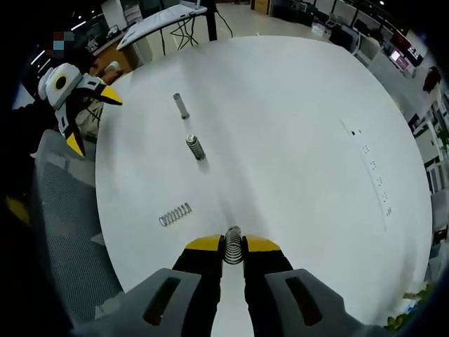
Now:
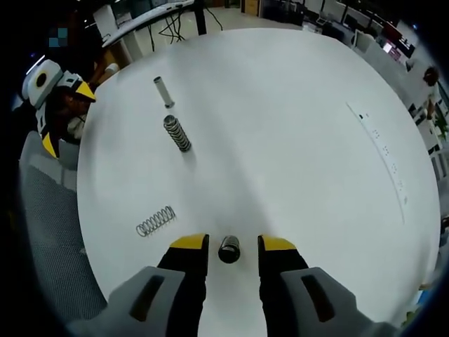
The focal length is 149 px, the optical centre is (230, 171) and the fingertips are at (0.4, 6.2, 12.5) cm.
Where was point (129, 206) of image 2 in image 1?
[151, 201]
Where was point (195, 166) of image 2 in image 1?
[208, 172]
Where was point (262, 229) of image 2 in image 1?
[259, 225]
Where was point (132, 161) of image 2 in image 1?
[152, 163]
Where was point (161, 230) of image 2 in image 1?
[180, 221]
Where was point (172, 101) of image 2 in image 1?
[187, 113]
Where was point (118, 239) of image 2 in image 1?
[141, 228]
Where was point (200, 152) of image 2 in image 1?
[212, 160]
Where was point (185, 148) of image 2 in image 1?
[200, 157]
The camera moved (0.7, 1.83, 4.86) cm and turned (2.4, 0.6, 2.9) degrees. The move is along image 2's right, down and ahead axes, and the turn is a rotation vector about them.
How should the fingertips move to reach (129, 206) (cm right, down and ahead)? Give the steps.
Same point in image 1: (151, 201)
Lens distortion: too large to triangulate
Depth ≈ 16.0 cm
Right of the camera ≈ -13.4 cm
Down from the camera ≈ 4.6 cm
Offset = (right, down, depth) - fingertips = (-13.4, 4.6, 16.0) - (0.4, 6.2, 12.5) = (-13.8, -1.6, 3.5) cm
Between the fingers? no
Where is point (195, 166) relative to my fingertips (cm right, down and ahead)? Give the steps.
Same point in image 1: (208, 172)
Lens distortion: small
Without the rotation = (208, 172) rotated by (-2.4, -0.6, -2.9) degrees = (207, 179)
Parallax in y = 179 - 166 = 13 px
Pixels from centre = 179 - 171 = 8 px
Depth = (focal length · move down - pixels from centre · move ahead) / parallax = (149 · 1.83 - 8 · 4.86) / 13 = (272.67 - 38.88) / 13 = 233.79 / 13 = 18.0 cm
Right of the camera = (x - centre x) · depth / focal length = (195 - 230) · 18.0 / 149 = -4.2 cm
Down from the camera = (y - centre y) · depth / focal length = (166 - 171) · 18.0 / 149 = -0.6 cm
Offset = (right, down, depth) - fingertips = (-4.2, -0.6, 18.0) - (0.4, 6.2, 12.5) = (-4.6, -6.8, 5.5) cm
Between the fingers? no
